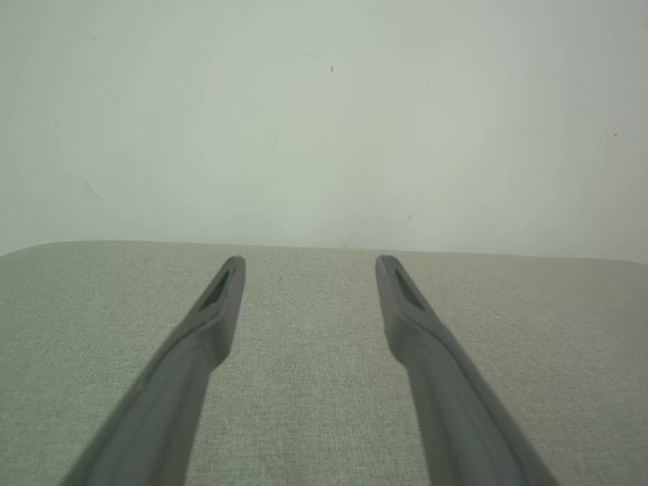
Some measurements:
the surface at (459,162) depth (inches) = 23.1
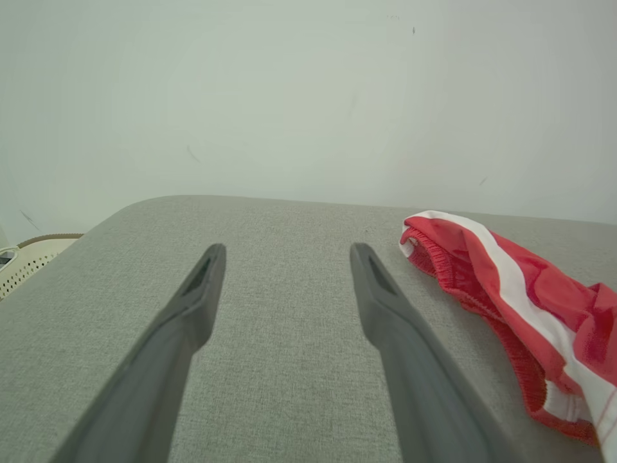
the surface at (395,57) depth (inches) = 19.7
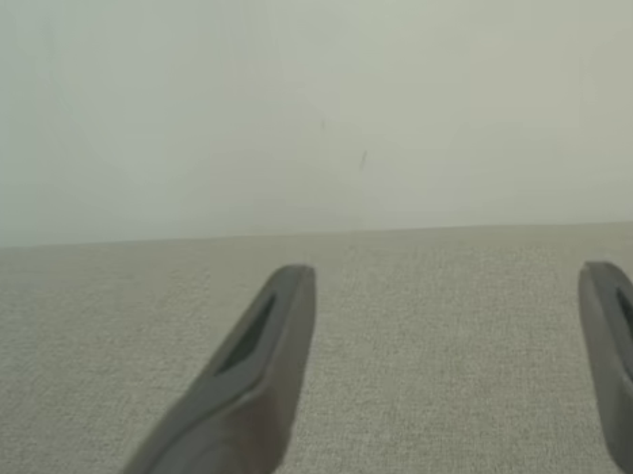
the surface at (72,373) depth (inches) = 14.3
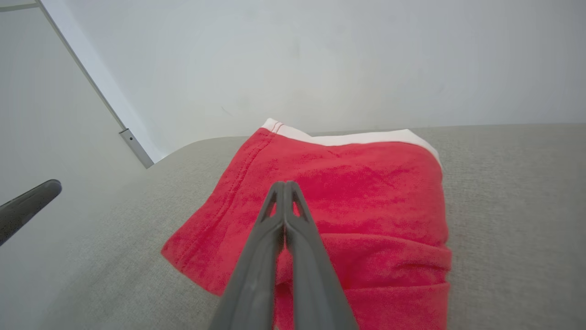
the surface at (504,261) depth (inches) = 4.9
